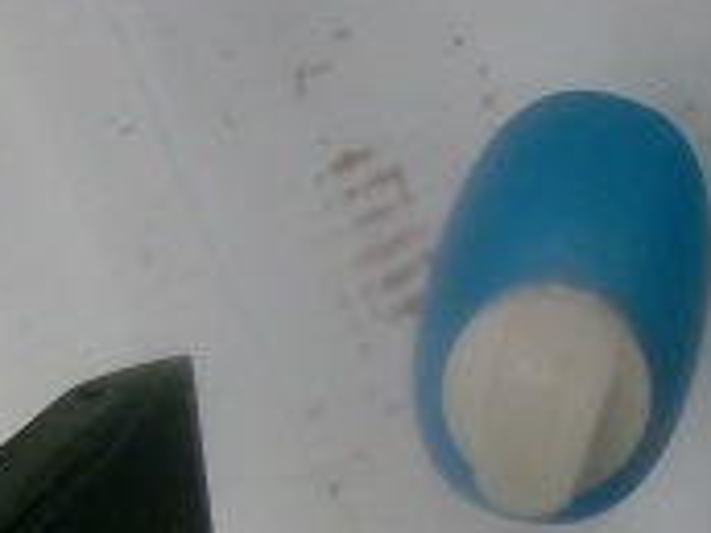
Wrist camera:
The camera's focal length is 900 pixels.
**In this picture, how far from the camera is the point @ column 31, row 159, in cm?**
35.6 cm

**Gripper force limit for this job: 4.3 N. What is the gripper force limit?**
4.3 N

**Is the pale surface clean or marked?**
It is marked with brownish smudges and specks.

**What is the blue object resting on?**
The blue object is on a pale, marked surface.

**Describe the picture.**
A blurry close-up shows a blue oval object with an off-white round part on a pale, smudged surface, with a dark gripper tip at the lower left.

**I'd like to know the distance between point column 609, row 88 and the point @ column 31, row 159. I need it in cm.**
21.3 cm

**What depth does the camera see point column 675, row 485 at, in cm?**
31.2 cm

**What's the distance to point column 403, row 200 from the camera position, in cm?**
32.5 cm

